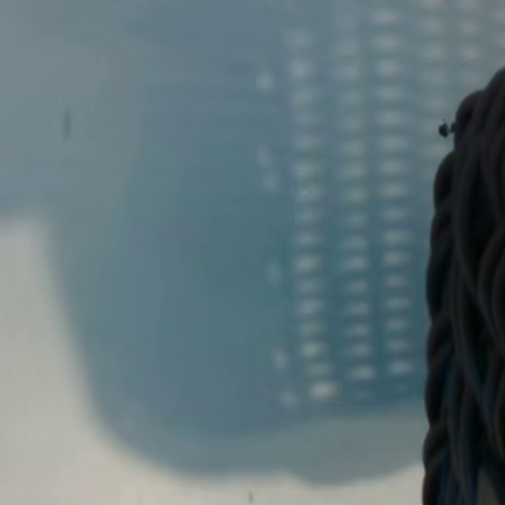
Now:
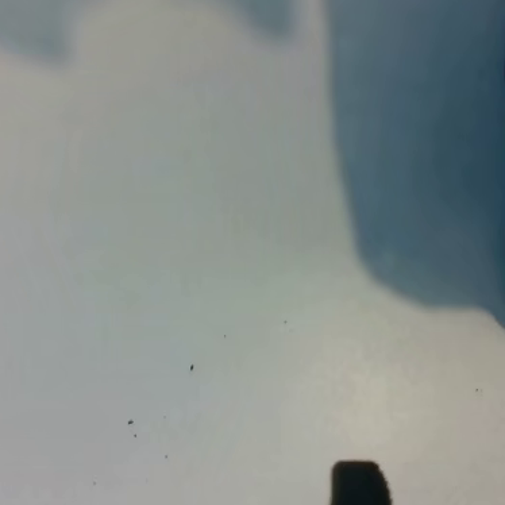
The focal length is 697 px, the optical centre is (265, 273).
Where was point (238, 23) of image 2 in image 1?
out of view
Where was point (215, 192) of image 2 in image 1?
out of view
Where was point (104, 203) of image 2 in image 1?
out of view
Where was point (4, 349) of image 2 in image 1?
out of view
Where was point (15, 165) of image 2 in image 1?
out of view
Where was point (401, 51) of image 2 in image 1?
out of view
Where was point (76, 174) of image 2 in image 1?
out of view
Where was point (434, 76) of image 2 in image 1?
out of view
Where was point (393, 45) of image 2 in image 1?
out of view
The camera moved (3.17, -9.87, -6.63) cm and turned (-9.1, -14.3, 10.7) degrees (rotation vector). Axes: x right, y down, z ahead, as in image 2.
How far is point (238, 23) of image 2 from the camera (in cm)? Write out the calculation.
Match in image 1: out of view, so can't triangulate
Depth ≈ 17.1 cm
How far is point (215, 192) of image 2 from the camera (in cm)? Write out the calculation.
Match in image 1: out of view, so can't triangulate
Depth ≈ 17.9 cm
